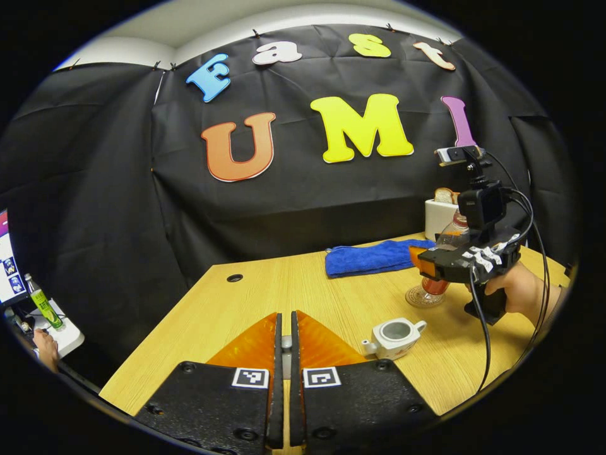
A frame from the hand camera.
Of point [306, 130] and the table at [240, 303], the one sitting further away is point [306, 130].
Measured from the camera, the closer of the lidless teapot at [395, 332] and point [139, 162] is the lidless teapot at [395, 332].
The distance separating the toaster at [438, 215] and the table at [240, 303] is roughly 65.6 centimetres.
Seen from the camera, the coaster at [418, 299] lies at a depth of 33.8 centimetres.
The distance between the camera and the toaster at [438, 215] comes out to 54.9 centimetres.
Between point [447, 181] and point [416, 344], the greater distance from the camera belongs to point [447, 181].
